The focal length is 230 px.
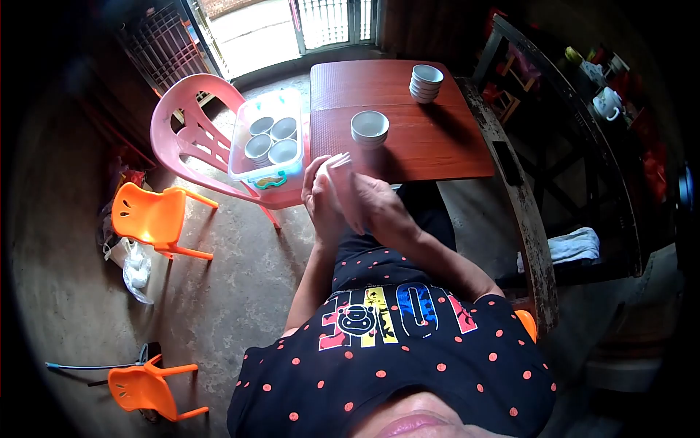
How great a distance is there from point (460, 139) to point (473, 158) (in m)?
0.080

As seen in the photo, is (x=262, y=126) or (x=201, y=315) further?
(x=201, y=315)

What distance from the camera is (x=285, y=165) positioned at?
1.877 feet

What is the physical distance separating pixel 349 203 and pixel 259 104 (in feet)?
2.087

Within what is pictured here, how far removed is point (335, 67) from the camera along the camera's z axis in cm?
74.5

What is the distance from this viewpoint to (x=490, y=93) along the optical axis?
1.257 m

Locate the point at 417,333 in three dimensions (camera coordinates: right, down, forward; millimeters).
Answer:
(80, 137, 233)

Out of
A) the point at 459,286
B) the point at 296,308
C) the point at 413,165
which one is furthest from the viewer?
the point at 413,165

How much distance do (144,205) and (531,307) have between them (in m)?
1.896

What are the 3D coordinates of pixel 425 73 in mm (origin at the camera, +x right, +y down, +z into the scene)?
(238, -455, 575)

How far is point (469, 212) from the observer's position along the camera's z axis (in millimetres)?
1169

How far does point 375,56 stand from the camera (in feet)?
4.465

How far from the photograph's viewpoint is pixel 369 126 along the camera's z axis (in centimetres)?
56.7

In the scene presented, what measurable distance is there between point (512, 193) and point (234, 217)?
1.352 m

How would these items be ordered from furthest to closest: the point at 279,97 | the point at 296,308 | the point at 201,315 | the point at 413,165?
the point at 201,315
the point at 279,97
the point at 413,165
the point at 296,308

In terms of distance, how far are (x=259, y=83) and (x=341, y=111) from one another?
4.225ft

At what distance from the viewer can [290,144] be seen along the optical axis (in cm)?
65.2

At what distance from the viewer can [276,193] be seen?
2.466ft

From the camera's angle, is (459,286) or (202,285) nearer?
(459,286)

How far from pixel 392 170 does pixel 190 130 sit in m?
0.626

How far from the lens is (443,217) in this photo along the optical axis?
62.7 cm

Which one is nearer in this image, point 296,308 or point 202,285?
point 296,308

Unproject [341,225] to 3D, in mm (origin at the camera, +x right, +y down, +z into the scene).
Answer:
(-14, 13, 363)
